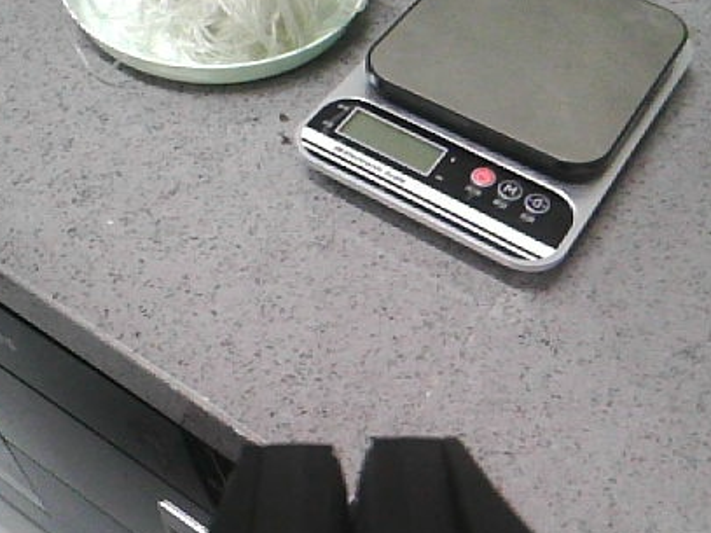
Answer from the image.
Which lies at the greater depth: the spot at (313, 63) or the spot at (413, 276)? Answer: spot at (313, 63)
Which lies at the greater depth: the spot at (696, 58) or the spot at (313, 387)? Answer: spot at (696, 58)
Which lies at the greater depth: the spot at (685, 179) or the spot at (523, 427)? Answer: spot at (685, 179)
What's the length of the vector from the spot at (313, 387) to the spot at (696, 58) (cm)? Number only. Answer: 31.6
